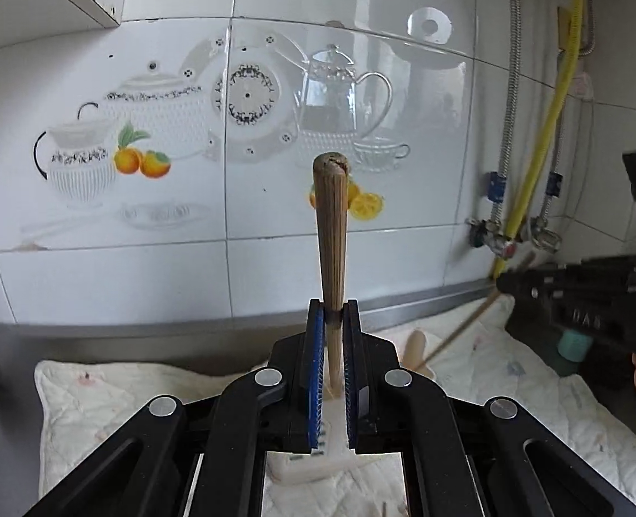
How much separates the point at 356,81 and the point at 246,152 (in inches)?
6.02

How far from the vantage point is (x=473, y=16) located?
1.176 feet

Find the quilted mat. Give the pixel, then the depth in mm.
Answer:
[110,414], 365 mm

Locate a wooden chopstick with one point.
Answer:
[330, 242]

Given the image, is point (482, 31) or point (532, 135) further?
point (532, 135)

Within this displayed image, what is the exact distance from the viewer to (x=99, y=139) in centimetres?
29.6

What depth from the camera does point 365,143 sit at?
15.56 inches

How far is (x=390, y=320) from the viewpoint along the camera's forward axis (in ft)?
1.61

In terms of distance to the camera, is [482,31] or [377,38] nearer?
[377,38]

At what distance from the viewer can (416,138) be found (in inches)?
16.26

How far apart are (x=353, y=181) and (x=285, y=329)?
20.9 centimetres

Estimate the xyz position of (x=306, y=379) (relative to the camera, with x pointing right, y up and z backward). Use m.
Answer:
(-0.003, -0.031, -0.083)

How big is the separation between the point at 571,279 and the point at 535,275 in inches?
1.11

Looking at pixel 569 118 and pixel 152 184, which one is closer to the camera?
pixel 152 184

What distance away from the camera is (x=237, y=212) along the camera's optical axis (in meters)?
0.38

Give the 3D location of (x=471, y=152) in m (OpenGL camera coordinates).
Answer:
(0.225, 0.153, -0.448)

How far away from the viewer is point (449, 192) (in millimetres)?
465

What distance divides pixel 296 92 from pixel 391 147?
14.0 centimetres

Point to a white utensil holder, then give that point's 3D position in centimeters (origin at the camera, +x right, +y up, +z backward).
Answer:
(310,467), at (-1.1, -23.0, -32.5)

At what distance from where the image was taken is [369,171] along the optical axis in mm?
413
